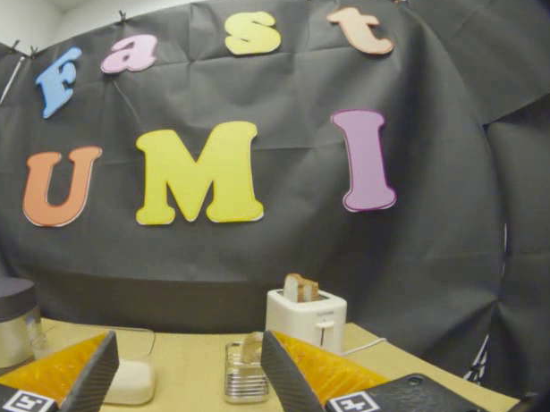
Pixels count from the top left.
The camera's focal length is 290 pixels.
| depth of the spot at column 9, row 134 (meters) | 0.773 |
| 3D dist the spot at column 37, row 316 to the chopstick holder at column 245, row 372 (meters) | 0.393 |
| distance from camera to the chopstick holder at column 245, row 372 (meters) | 0.378 |
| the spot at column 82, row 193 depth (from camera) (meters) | 0.738 |
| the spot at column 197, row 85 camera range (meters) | 0.829 |
